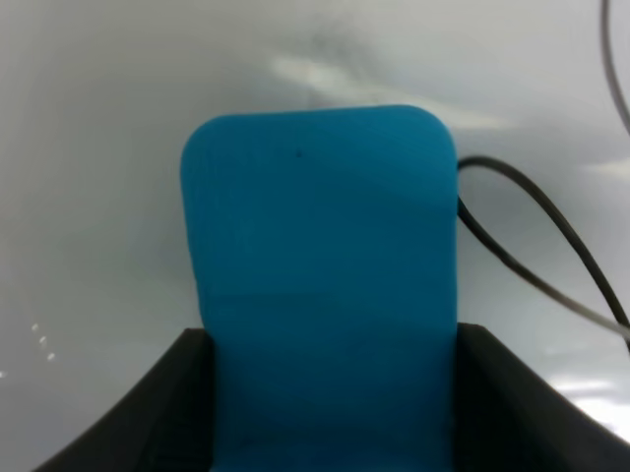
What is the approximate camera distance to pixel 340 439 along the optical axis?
113 mm

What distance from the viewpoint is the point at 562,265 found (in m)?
0.163

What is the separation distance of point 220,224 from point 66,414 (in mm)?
108

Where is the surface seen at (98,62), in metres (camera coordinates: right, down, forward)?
(-0.063, -0.050, 0.174)

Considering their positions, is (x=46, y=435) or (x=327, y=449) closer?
(x=327, y=449)

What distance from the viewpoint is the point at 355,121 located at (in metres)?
0.106

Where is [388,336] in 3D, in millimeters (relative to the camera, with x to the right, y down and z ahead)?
(13, 19, 111)

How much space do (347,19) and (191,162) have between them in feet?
0.264

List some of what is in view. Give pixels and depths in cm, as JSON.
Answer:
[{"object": "eraser", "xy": [320, 266], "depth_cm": 10.9}]

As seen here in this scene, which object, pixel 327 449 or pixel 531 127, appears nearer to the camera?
pixel 327 449

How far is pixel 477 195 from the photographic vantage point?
166 millimetres

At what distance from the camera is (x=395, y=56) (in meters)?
0.164

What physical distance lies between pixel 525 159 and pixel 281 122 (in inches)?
3.30

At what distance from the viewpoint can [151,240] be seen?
17.5 cm

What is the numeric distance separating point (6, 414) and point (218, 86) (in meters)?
0.118

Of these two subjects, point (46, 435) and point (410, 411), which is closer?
point (410, 411)

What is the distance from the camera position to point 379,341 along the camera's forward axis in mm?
111

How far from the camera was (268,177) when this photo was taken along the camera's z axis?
0.108 metres
